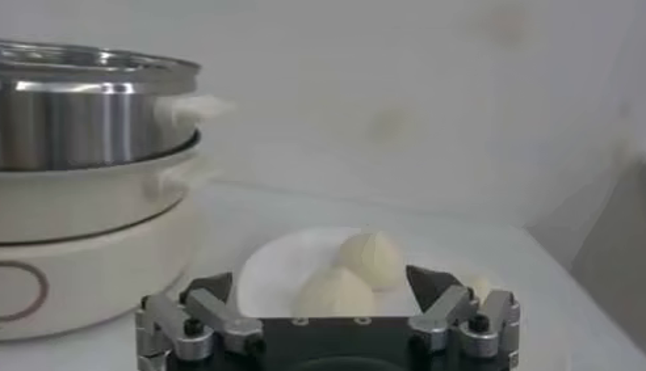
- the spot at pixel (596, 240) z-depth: 0.748m.
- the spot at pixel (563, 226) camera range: 0.741m.
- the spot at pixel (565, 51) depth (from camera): 0.662m.
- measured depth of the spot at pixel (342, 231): 0.586m.
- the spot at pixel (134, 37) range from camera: 0.712m.
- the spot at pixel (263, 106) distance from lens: 0.713m.
